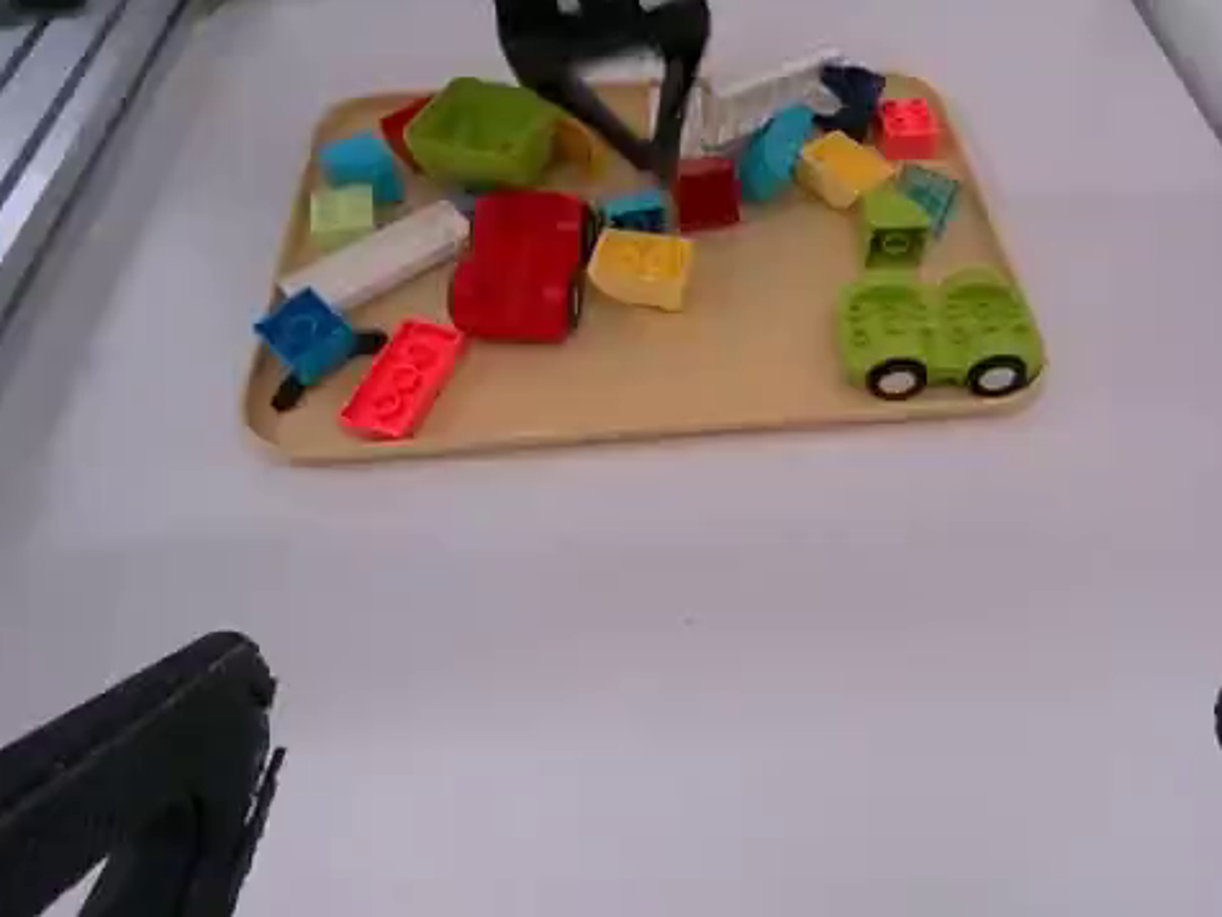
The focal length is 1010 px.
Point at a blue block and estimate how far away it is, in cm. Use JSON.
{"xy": [306, 330], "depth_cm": 46.5}
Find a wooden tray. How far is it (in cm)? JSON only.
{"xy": [745, 360], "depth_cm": 49.6}
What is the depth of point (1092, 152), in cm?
62.4
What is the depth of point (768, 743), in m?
0.375
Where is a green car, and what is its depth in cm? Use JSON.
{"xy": [910, 335], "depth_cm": 47.5}
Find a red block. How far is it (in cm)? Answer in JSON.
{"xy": [401, 381], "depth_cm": 46.2}
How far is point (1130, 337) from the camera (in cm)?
52.1
